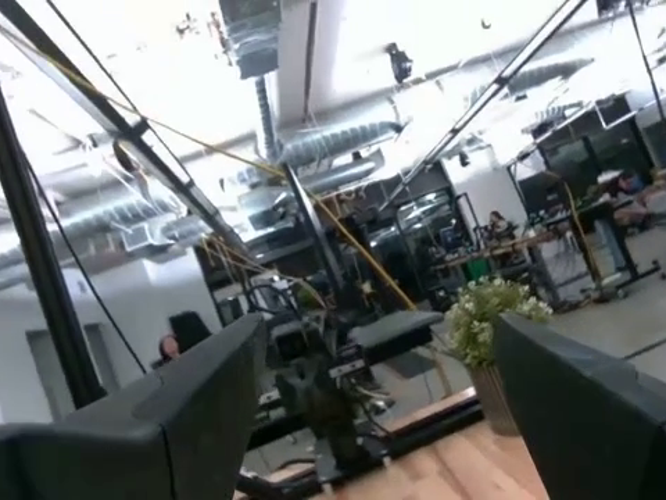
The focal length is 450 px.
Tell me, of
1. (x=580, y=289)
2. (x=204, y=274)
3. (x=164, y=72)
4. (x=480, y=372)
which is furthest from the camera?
(x=204, y=274)

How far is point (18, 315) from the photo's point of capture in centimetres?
462.1

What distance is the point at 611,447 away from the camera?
0.067 metres

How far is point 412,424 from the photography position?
0.826 meters

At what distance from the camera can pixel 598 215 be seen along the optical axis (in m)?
4.263

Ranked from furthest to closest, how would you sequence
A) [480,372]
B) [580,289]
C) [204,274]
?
[204,274]
[580,289]
[480,372]

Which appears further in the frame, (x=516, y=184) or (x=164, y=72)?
(x=516, y=184)

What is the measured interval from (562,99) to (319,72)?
313.3cm

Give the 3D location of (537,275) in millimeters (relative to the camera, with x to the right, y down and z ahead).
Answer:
(2174, 271, 4713)

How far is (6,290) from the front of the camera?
456.9cm

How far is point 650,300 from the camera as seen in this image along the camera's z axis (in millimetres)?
3719

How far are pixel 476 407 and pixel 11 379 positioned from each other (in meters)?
4.921

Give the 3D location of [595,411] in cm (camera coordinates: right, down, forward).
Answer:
(4.2, 2.6, 7.0)

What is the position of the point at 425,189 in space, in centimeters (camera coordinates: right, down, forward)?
(109.3, -71.4, 530.9)

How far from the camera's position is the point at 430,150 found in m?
5.371

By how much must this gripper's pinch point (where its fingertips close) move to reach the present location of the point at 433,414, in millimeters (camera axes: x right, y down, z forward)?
(174, 286, 722)

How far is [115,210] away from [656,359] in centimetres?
451.2

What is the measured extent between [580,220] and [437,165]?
170.4cm

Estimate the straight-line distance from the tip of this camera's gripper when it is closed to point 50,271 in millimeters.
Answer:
736

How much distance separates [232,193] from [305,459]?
177.86 inches

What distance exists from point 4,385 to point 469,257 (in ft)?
15.899

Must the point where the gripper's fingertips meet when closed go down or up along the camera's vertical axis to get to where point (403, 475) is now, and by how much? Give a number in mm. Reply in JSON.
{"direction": "down", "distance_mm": 326}

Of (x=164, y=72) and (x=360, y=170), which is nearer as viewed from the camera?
(x=164, y=72)

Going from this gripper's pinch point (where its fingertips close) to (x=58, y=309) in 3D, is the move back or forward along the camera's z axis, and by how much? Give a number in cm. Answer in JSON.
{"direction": "forward", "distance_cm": 59.1}

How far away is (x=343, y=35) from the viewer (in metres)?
3.625

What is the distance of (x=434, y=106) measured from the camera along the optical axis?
16.222 ft
